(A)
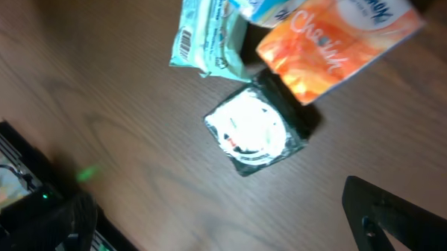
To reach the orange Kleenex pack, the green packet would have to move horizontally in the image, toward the right.
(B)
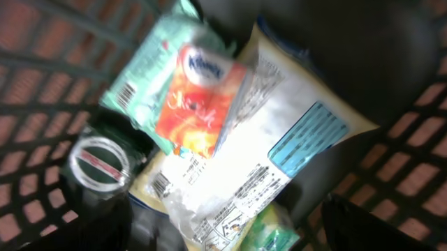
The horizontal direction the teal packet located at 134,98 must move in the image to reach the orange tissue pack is right.
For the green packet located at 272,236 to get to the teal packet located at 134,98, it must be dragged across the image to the left.
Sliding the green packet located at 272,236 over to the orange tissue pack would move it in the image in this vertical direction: up.
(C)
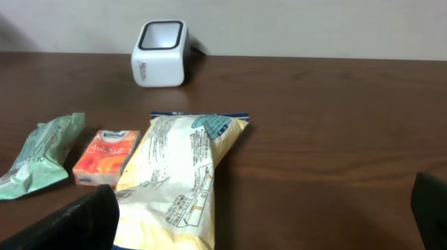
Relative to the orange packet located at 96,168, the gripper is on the right.
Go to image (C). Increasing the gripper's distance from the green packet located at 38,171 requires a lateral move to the right.
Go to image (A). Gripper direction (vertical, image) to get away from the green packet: down.
